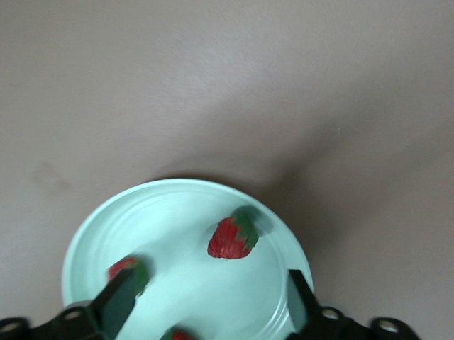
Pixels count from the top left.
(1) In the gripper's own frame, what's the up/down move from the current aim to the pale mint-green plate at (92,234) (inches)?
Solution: 0.3 inches up
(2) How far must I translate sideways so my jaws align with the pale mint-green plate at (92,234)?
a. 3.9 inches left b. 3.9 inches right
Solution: a
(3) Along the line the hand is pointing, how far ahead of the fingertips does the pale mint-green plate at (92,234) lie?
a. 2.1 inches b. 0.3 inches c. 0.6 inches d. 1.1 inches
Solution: a
